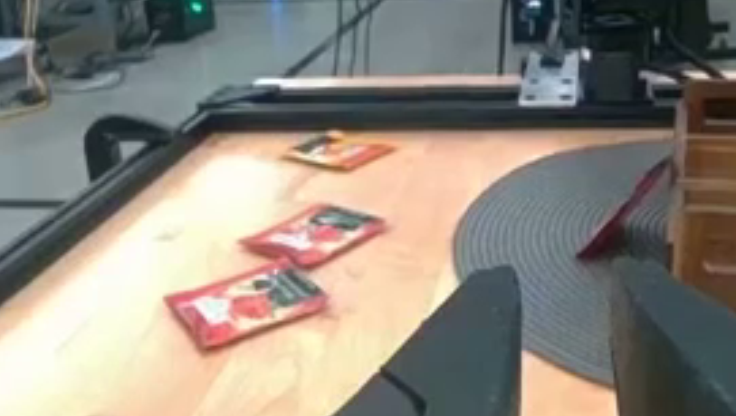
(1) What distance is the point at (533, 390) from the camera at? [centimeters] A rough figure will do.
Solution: 41 cm
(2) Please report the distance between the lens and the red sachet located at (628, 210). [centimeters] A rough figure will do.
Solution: 54 cm
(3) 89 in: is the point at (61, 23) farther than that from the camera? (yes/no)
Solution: Yes
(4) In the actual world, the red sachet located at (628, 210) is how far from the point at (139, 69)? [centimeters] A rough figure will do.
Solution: 431 cm
